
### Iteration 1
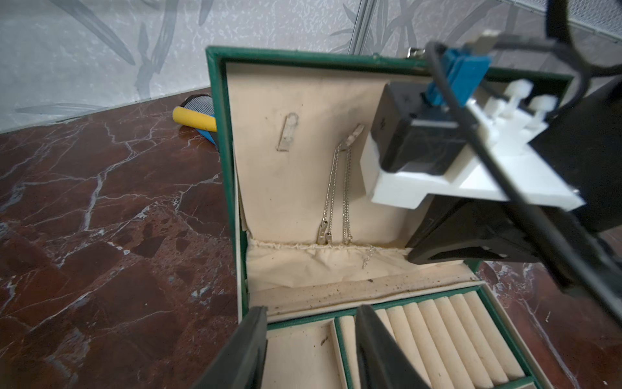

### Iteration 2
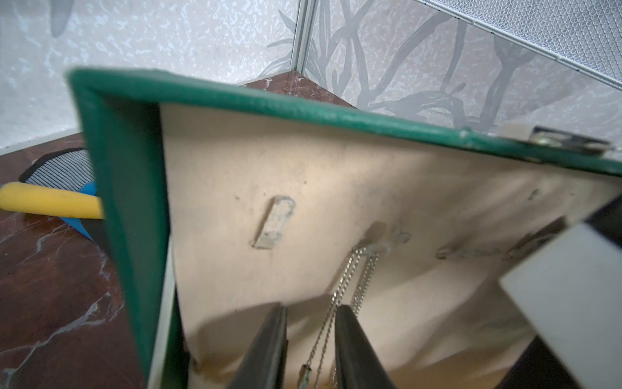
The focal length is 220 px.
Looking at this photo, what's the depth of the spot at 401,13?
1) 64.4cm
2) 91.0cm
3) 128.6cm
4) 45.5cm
4)
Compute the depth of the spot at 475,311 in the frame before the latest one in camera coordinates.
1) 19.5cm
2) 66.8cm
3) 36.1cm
1)
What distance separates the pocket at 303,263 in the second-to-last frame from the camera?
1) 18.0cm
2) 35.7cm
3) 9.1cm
1)
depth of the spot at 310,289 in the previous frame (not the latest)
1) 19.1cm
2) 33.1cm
1)
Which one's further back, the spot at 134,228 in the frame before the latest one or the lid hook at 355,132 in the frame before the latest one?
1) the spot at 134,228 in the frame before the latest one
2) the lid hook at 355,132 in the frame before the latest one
1)
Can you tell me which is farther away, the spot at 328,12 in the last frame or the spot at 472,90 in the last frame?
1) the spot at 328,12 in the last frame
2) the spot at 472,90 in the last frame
1)
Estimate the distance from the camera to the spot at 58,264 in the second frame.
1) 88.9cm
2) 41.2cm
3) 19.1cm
3)
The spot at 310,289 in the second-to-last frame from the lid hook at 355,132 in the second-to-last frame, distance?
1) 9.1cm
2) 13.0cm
2)
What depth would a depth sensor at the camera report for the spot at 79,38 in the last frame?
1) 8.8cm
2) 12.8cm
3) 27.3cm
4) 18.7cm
3)
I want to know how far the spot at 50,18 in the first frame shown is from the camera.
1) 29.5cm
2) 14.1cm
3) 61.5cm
1)
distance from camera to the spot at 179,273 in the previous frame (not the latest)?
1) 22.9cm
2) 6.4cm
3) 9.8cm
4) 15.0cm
1)
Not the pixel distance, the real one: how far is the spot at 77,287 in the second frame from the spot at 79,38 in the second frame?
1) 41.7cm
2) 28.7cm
2)
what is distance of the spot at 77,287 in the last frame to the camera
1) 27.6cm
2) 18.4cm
2)
